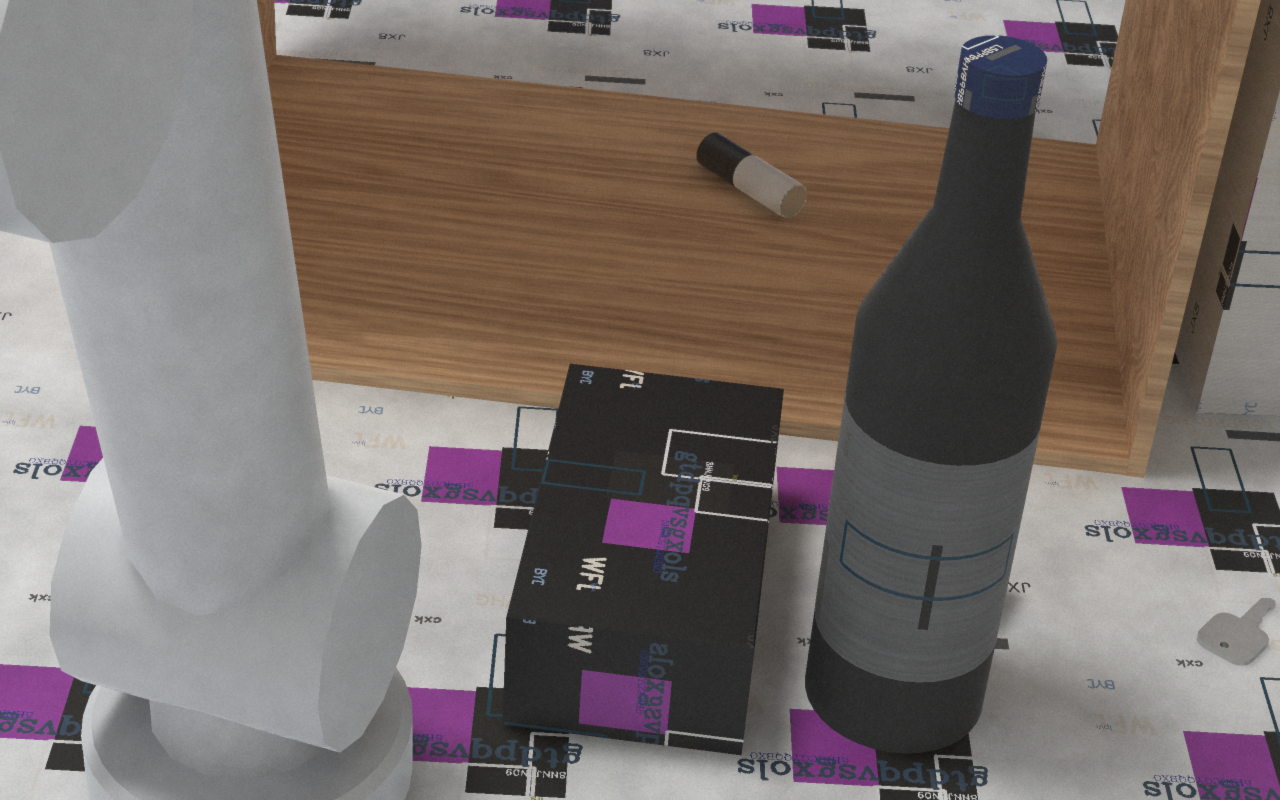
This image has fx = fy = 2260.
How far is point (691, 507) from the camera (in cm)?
95.6
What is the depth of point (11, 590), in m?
0.977
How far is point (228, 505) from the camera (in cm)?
75.3
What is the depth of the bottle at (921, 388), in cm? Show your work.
Real size ≈ 7.4 cm
Opposite edges: (848, 374), (1042, 413)
Apparent size = √((1042 − 848)² + (413 − 374)²) = 198 px
Distance = focal length × real size ÷ apparent size = 2260 × 7.4 ÷ 198 = 84.5 cm
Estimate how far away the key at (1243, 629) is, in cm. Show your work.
Real size ≈ 2.3 cm
Opposite edges: (1227, 613), (1263, 649)
Apparent size = √((1263 − 1227)² + (649 − 613)²) = 51 px
Distance = focal length × real size ÷ apparent size = 2260 × 2.3 ÷ 51 = 101.9 cm
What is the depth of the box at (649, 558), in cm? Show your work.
Real size ≈ 9.8 cm
Opposite edges: (525, 543), (762, 572)
Apparent size = √((762 − 525)² + (572 − 543)²) = 239 px
Distance = focal length × real size ÷ apparent size = 2260 × 9.8 ÷ 239 = 92.7 cm
